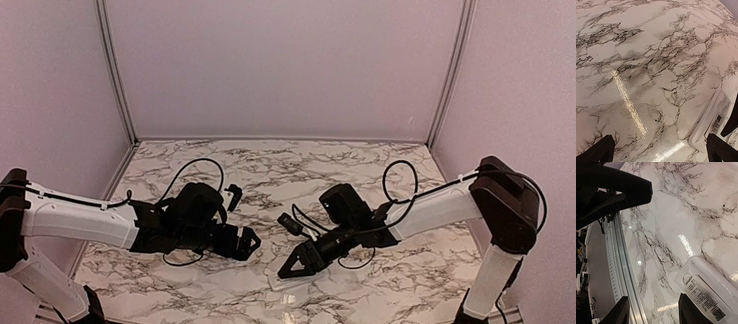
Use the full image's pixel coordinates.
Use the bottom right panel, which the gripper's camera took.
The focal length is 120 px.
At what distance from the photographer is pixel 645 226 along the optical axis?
229 mm

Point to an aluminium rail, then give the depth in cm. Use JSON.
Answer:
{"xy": [617, 263], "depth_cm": 30.2}

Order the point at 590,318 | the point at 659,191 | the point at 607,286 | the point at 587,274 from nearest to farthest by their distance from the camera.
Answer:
the point at 659,191 → the point at 607,286 → the point at 587,274 → the point at 590,318

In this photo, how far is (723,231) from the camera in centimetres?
11.8

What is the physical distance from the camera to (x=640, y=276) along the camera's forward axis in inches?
8.64

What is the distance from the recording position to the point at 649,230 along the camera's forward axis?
21.8 cm

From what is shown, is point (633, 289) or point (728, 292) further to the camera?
point (633, 289)

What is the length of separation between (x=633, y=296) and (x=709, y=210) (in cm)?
21.4

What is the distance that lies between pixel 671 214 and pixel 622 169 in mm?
401

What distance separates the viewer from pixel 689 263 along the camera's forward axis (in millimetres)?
126

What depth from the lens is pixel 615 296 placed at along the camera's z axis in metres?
0.290

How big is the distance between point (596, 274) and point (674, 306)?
0.434 m

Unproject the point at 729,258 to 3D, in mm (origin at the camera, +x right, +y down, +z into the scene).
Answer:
(79, 16, 110)

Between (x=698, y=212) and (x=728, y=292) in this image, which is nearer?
(x=728, y=292)

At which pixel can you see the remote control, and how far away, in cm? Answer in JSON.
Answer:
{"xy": [711, 295], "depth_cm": 9.7}

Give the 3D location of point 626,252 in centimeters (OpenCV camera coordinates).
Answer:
(-7.3, 2.4, 27.1)

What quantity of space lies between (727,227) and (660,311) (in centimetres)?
15.6

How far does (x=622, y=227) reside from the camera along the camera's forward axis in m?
0.309

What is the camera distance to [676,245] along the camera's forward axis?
167 millimetres
